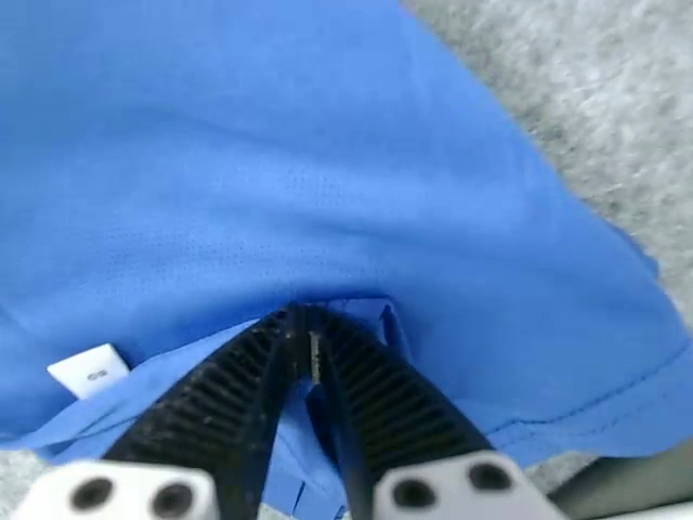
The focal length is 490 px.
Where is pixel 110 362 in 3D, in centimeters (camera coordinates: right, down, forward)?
(-6.5, 3.1, 14.1)

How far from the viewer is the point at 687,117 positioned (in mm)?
117

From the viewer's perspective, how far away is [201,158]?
11.5 centimetres

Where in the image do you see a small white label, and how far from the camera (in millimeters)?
(90, 373), 143 millimeters

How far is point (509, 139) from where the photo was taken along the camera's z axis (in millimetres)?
108

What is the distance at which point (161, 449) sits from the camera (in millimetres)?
84

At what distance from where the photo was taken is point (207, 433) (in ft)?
0.290

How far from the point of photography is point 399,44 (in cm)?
10.3

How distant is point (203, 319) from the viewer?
5.24 inches

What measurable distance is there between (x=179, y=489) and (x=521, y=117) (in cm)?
10.6

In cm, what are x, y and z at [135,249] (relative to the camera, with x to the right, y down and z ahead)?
(-5.2, -0.1, 12.5)

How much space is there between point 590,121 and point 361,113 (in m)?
0.056

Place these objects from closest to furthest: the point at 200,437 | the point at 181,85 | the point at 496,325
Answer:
the point at 200,437 < the point at 181,85 < the point at 496,325

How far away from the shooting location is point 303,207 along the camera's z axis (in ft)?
0.381

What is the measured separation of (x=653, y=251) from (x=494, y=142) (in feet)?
0.201

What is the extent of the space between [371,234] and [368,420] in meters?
0.045

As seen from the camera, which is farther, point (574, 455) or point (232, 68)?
point (574, 455)

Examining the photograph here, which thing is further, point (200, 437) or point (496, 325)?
point (496, 325)
